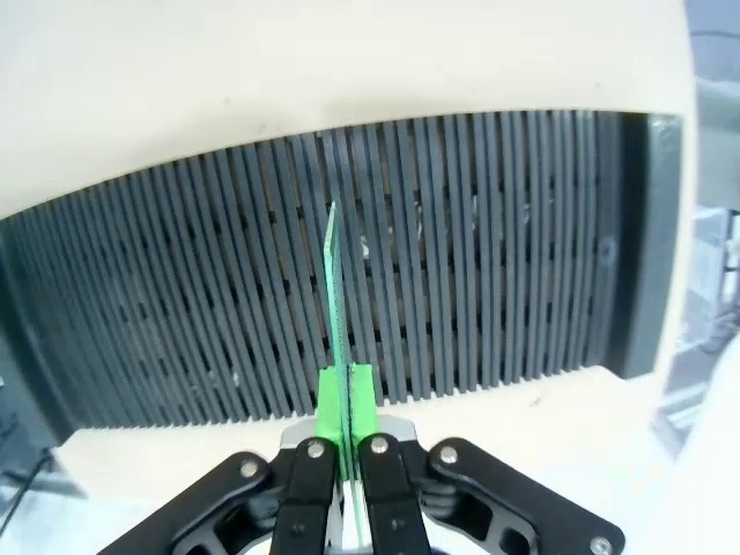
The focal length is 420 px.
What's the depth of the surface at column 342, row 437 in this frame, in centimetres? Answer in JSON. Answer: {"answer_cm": 11.3}
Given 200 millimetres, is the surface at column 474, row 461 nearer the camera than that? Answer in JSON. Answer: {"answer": true}
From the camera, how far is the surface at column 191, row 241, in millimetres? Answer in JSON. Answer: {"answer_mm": 223}
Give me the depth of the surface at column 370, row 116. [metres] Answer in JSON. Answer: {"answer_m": 0.221}
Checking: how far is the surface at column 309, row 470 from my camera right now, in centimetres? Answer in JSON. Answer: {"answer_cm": 9.5}
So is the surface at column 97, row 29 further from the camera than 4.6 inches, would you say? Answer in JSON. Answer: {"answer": true}
